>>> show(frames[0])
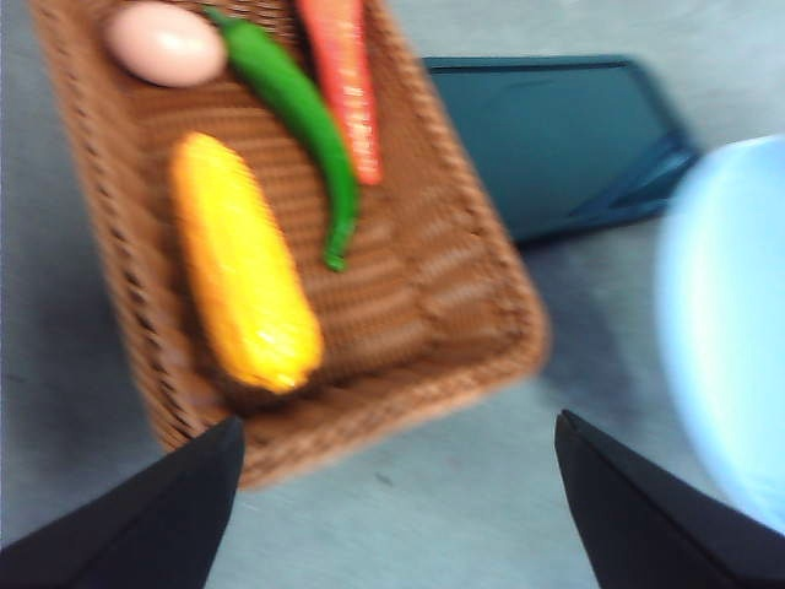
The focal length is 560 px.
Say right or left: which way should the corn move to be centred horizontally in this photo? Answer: right
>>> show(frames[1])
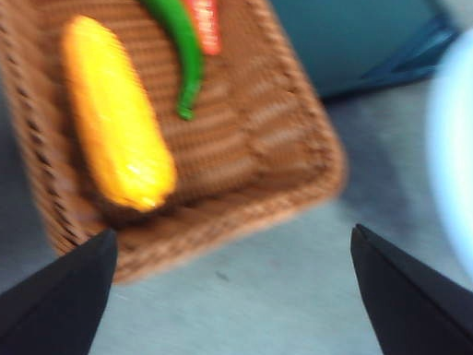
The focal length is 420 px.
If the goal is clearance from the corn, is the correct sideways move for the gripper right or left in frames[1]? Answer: right
